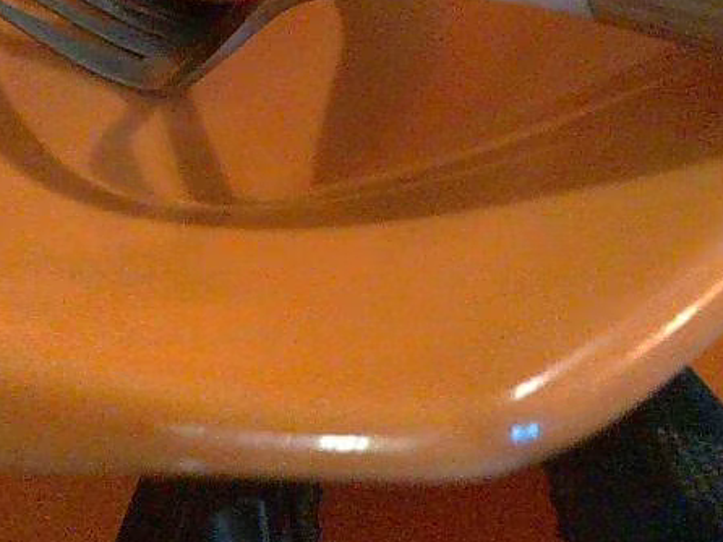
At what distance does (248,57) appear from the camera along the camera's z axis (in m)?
0.127

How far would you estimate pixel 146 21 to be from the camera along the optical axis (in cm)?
12.5

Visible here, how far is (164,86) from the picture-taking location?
122 millimetres

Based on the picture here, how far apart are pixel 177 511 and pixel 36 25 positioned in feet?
0.327

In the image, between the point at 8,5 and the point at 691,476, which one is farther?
the point at 8,5

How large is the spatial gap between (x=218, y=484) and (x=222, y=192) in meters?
0.064

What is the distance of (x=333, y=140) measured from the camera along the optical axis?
0.399 feet

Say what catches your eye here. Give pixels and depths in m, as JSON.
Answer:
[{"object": "fork", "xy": [101, 17], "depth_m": 0.125}]

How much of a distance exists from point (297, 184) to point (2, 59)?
5.6 centimetres

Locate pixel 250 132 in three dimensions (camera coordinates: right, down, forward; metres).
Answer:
(-0.021, -0.026, 0.123)

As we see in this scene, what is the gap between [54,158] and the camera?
10.4 cm

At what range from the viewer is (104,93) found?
0.390ft

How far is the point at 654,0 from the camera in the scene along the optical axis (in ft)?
0.194

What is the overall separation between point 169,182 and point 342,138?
32 mm

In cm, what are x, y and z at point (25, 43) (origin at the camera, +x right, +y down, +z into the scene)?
(-6.2, -4.2, 11.8)

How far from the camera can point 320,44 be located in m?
0.127

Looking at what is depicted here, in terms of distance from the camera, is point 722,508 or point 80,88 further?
point 80,88
